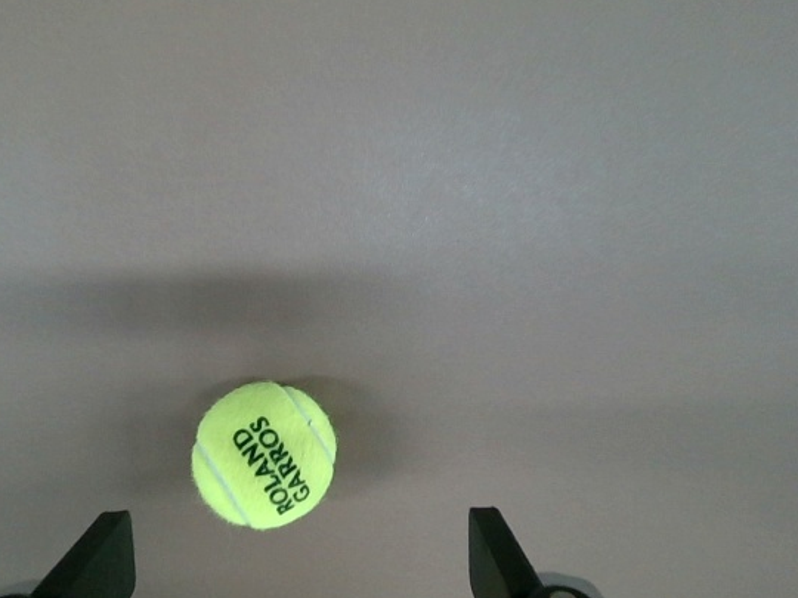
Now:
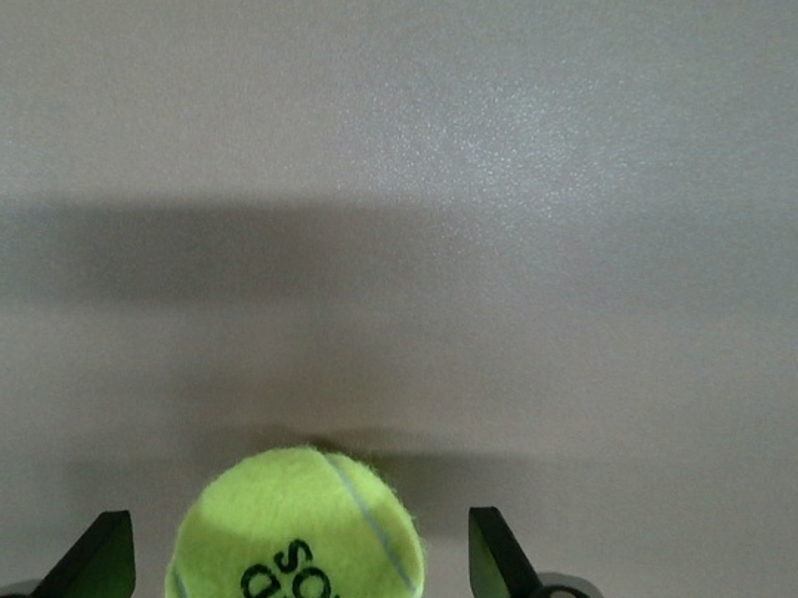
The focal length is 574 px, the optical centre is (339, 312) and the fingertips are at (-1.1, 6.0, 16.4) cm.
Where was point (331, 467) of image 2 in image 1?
[282, 388]
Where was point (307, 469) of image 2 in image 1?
[268, 388]
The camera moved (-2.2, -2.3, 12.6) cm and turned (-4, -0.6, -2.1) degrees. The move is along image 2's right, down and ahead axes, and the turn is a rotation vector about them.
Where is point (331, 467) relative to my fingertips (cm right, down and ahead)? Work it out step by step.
Same point in image 1: (282, 388)
Lens distortion: small
With the camera's turn undone = (282, 388) rotated by (4, 0.6, 2.1) degrees = (286, 345)
Shift in y = 345 − 467 = -122 px
Pixels from centre = 345 − 312 = 33 px
Depth = (focal length × move down − pixels from centre × move ahead) ÷ shift = (574 × (-2.3) − 33 × 12.6) ÷ (-122) = (-1320.2 − 415.8) ÷ (-122) = -1736 ÷ (-122) = 14.2 cm
Right of the camera = (x − centre x) × depth ÷ focal length = (331 − 339) × 14.2 ÷ 574 = -0.2 cm
Down from the camera = (y − centre y) × depth ÷ focal length = (467 − 312) × 14.2 ÷ 574 = 3.8 cm
Offset = (right, down, depth) − fingertips = (-0.2, 3.8, 14.2) − (-1.1, 6.0, 16.4) = (0.9, -2.2, -2.2) cm
If I closed now, would that point be between the fingertips? no
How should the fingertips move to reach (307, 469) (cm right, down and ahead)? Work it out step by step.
Same point in image 1: (268, 388)
Lens distortion: small
With the camera's turn undone = (268, 388) rotated by (4, 0.6, 2.1) degrees = (273, 345)
Shift in y = 345 − 469 = -124 px
Pixels from centre = 345 − 312 = 33 px
Depth = (focal length × move down − pixels from centre × move ahead) ÷ shift = (574 × (-2.3) − 33 × 12.6) ÷ (-124) = (-1320.2 − 415.8) ÷ (-124) = -1736 ÷ (-124) = 14.0 cm
Right of the camera = (x − centre x) × depth ÷ focal length = (307 − 339) × 14.0 ÷ 574 = -0.8 cm
Down from the camera = (y − centre y) × depth ÷ focal length = (469 − 312) × 14.0 ÷ 574 = 3.8 cm
Offset = (right, down, depth) − fingertips = (-0.8, 3.8, 14.0) − (-1.1, 6.0, 16.4) = (0.3, -2.2, -2.4) cm
If I closed now, would that point be between the fingertips? no
